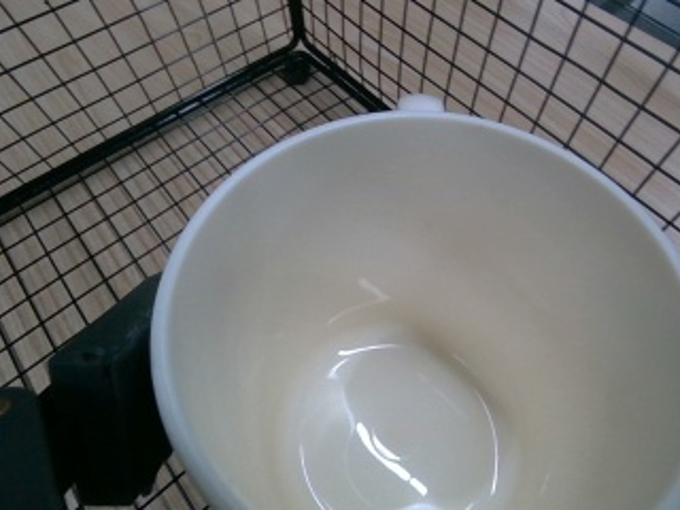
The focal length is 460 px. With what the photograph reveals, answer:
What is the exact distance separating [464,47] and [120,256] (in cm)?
19.4

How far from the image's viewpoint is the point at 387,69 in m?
0.234

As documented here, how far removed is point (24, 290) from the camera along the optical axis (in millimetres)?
184

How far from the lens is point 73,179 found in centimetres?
21.1

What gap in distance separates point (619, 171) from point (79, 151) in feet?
0.794

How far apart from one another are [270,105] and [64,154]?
0.096 m

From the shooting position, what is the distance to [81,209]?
0.202 meters

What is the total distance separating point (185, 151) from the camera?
0.706ft

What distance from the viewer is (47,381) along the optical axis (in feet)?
0.549

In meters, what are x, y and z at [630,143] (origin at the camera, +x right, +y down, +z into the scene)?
(0.133, -0.051, 0.201)

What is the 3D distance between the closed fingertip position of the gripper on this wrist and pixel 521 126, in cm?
13.8

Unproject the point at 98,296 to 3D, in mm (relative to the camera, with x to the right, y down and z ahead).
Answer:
(-92, 16, 182)

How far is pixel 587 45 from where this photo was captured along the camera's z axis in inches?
9.12

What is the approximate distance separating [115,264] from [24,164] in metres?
0.075

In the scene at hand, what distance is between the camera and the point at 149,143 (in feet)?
0.717

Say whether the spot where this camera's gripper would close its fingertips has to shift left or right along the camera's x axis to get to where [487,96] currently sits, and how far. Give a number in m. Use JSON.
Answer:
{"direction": "right", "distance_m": 0.056}

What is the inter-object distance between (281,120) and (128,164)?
0.072 meters

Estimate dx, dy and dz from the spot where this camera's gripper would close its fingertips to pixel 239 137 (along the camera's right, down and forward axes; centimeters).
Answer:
(-6.3, -6.3, 10.5)

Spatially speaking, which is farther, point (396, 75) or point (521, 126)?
point (396, 75)

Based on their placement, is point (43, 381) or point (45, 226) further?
point (45, 226)

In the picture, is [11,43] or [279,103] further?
[11,43]

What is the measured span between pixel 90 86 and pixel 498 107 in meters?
0.202

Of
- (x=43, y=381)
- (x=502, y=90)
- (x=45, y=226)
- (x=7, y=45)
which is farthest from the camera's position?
(x=7, y=45)

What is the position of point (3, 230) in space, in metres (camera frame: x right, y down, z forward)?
(-0.139, -0.010, 0.200)

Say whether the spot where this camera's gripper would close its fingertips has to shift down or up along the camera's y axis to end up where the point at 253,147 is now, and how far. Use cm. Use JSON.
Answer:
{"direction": "up", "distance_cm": 5.8}

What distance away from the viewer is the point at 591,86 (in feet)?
0.717

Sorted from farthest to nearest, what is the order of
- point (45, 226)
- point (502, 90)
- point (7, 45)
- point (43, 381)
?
point (7, 45), point (502, 90), point (45, 226), point (43, 381)
